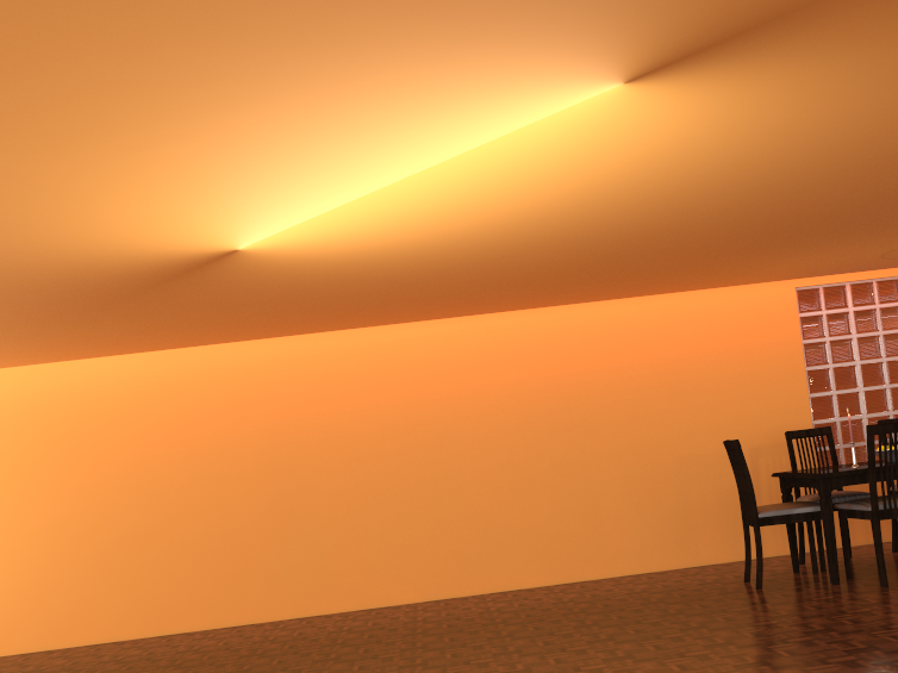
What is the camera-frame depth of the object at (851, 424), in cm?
568.1
